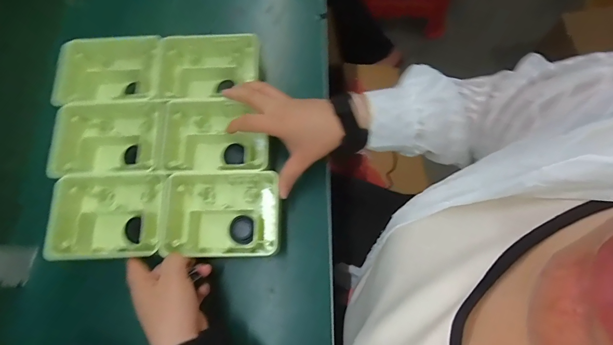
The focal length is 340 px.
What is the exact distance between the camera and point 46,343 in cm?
70.1

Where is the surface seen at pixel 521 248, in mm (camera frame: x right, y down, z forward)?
(143, 50, 223)

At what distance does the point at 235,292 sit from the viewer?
0.47 meters

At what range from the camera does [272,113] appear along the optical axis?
0.41m

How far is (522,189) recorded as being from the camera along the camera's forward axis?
231 millimetres

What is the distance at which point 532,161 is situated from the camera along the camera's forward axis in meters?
0.25

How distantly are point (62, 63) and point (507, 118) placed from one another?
1.952ft

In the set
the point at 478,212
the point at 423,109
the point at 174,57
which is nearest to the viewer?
the point at 478,212

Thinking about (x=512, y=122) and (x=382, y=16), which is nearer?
(x=512, y=122)

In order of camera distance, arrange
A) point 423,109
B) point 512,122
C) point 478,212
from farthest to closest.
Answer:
point 423,109 > point 512,122 > point 478,212

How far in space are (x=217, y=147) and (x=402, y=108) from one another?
0.26 meters

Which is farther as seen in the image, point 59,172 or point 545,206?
point 59,172

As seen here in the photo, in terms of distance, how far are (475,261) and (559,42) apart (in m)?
1.24

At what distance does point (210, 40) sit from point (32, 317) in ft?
2.29

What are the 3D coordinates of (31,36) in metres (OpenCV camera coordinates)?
(-0.456, -0.227, 0.559)

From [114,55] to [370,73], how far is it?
0.67 meters

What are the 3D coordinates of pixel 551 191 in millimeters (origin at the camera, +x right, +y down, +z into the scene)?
(159, 13, 218)

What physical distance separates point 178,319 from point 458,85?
403mm

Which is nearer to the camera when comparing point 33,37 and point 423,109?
point 423,109

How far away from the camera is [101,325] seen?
2.591 ft

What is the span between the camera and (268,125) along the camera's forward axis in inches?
16.10

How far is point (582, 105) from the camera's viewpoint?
25.7 cm

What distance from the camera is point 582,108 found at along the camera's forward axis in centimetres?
25.3
